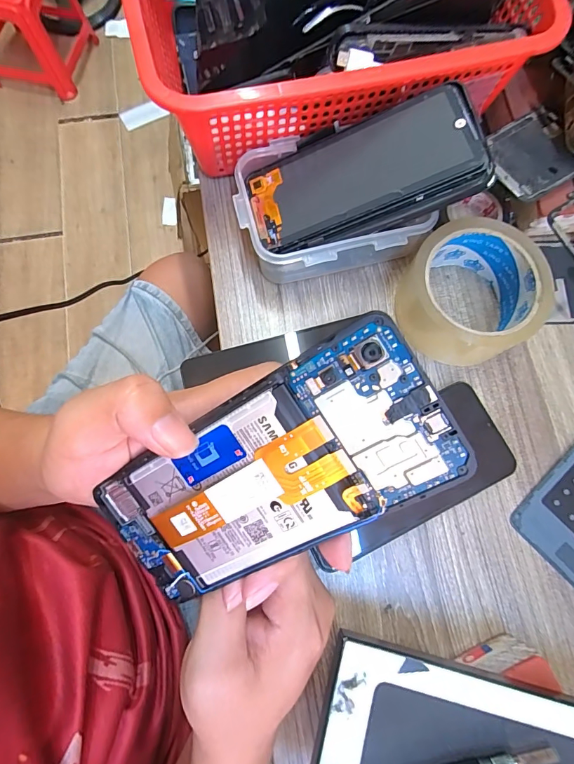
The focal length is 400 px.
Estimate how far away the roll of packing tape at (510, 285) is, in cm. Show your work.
Edges: (394, 293), (554, 293)
Actual size across the view ≈ 12.1 cm
Size in pixels = 554 - 394 = 160 px
Depth = focal length × actual size / size in pixels = 400 × 12.1 / 160 = 30.2 cm
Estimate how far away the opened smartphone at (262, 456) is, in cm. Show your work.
Edges: (141, 565), (430, 385)
Actual size across the view ≈ 14.7 cm
Size in pixels = √((430 - 141)² + (565 - 385)²) = 340 px
Depth = focal length × actual size / size in pixels = 400 × 14.7 / 340 = 17.3 cm
